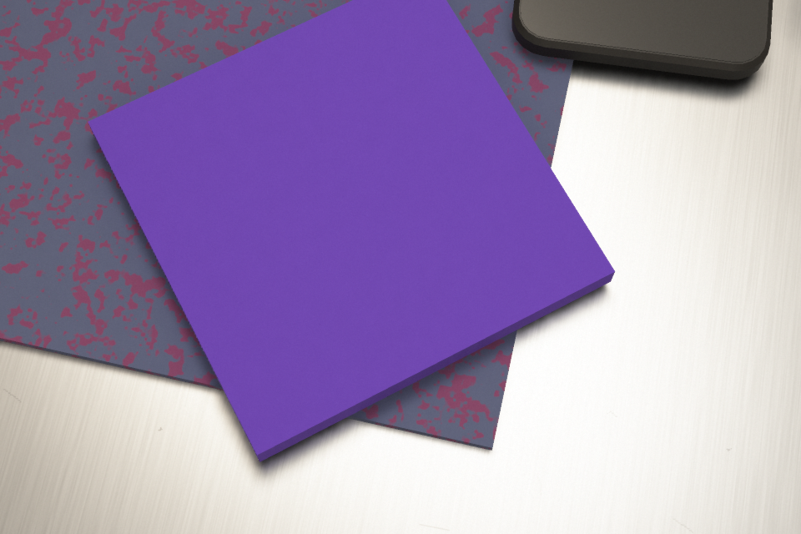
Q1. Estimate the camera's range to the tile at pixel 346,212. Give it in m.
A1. 0.384 meters

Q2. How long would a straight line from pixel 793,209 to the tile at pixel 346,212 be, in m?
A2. 0.124 meters

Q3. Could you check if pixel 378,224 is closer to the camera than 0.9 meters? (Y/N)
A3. Y

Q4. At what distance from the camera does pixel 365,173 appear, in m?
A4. 0.388 meters

